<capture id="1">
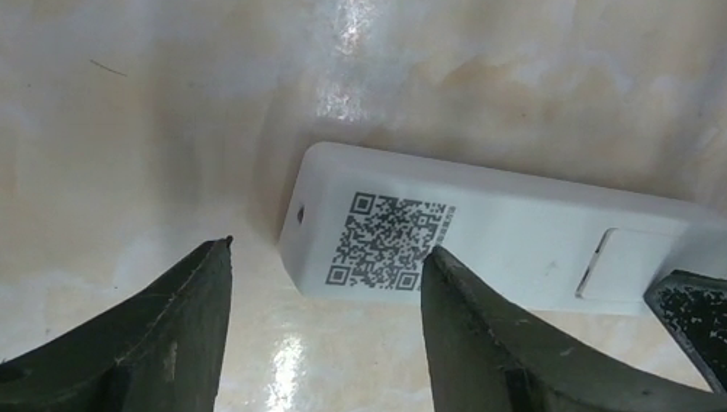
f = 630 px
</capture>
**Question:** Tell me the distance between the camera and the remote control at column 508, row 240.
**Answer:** Approx. 17.0 cm.

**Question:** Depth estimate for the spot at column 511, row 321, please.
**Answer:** Approx. 10.0 cm.

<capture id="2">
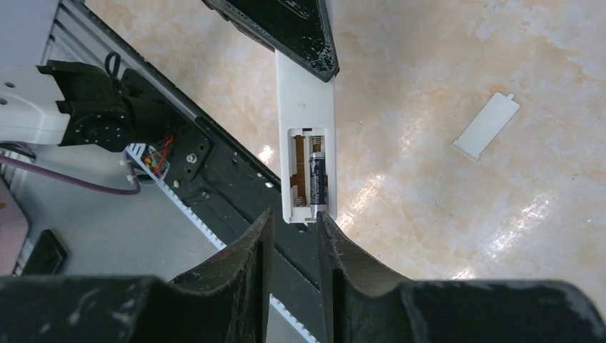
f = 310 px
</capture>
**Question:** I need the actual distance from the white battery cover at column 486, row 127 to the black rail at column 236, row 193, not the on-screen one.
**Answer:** Approx. 29.7 cm.

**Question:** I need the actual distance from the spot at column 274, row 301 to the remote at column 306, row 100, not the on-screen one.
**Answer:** Approx. 30.1 cm.

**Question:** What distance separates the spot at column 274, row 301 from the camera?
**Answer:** Approx. 39.9 cm.

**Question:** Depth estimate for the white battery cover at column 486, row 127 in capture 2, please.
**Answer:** Approx. 28.8 cm.

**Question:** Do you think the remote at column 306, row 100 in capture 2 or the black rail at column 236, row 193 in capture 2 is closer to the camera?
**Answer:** The remote.

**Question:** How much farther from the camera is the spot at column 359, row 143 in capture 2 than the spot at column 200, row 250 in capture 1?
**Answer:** 20.2 cm.

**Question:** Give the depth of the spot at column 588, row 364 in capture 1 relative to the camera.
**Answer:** Approx. 8.4 cm.

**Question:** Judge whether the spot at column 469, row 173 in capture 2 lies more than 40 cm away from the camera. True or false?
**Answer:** False.

